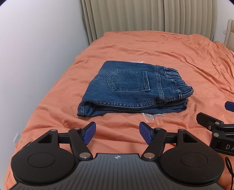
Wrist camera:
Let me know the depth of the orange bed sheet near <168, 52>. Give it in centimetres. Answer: About 60.2 centimetres.
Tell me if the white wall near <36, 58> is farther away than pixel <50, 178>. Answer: Yes.
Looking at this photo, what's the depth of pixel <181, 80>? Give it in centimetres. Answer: About 31.0 centimetres.
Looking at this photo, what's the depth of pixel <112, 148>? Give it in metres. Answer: About 0.167 metres.
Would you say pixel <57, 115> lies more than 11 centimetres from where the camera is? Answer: Yes.
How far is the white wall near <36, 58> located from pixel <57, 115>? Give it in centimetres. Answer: About 84.6 centimetres.
